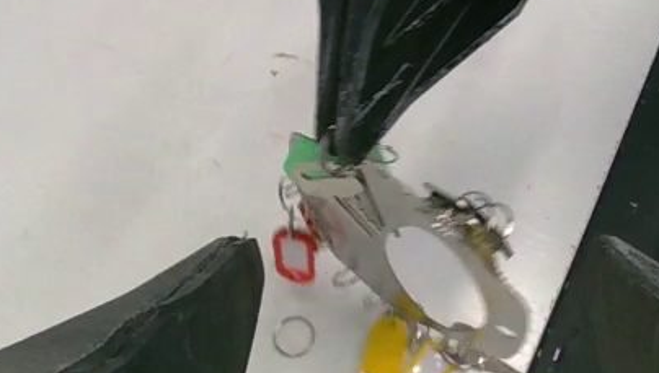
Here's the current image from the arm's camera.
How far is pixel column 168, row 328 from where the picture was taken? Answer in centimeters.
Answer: Looks like 10.5 centimeters.
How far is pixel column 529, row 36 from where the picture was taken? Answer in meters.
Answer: Maybe 0.488 meters.
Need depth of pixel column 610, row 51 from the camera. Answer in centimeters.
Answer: It's roughly 47.5 centimeters from the lens.
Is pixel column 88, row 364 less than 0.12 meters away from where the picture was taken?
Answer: yes
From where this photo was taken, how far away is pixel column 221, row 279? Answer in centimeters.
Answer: The camera is 12.7 centimeters from pixel column 221, row 279.
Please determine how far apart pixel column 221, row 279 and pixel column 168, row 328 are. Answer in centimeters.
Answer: About 2.3 centimeters, straight-line.
